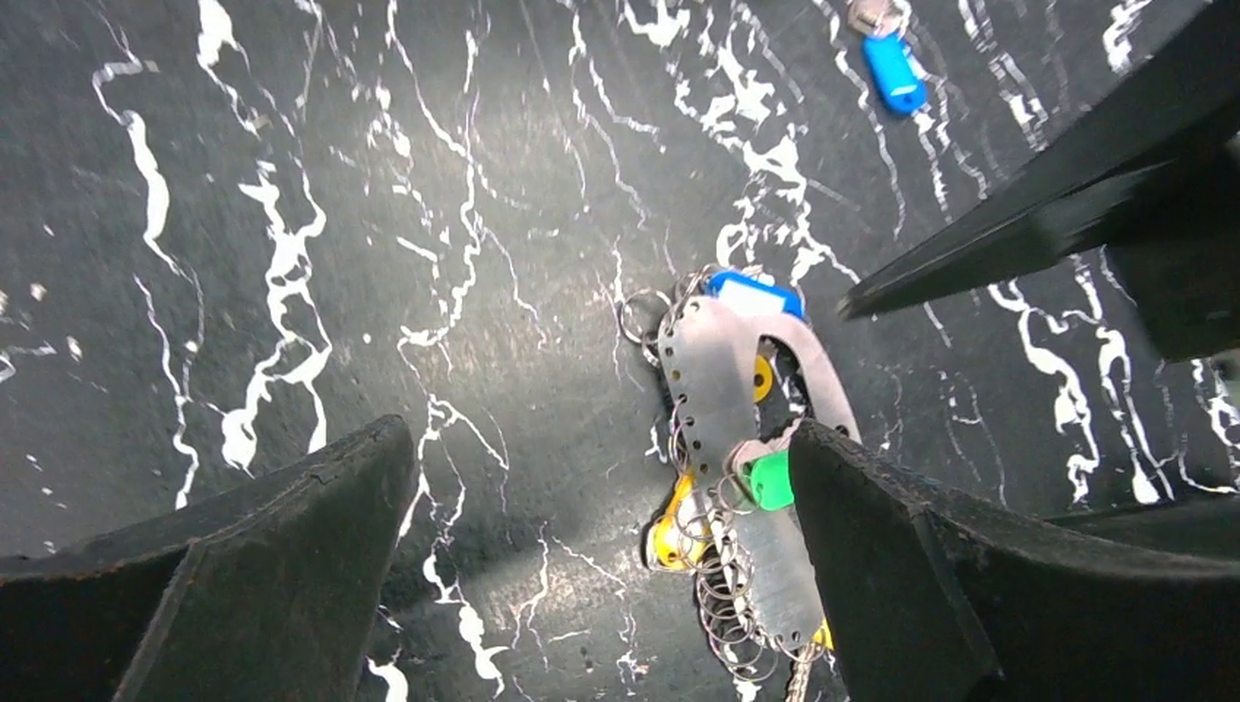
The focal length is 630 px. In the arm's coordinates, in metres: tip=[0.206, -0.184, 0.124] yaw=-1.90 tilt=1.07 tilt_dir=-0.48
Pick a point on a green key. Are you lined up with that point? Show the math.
Green key: pixel (768, 468)
Spot straight below the gripper: (531, 447)
Gap right in the image ≈ 0.096 m
Gap up in the image ≈ -0.008 m
Image right, in the arm's axes = (cos(yaw), sin(yaw)) = (cos(-1.90), sin(-1.90)) = (-0.323, -0.946)
Image up, in the arm's axes = (-sin(yaw), cos(yaw)) = (0.946, -0.323)
Move = gap right · image right + gap up · image up = 0.096 · (-0.323, -0.946) + (-0.008) · (0.946, -0.323) = (-0.039, -0.088) m
Target = tip + move = (0.206, -0.184) + (-0.039, -0.088) = (0.167, -0.272) m
Distance to move = √((-0.039)² + (-0.088)²) = 0.096 m
Lined up (within 0.02 m)? 0.096 ≥ 0.02, so no
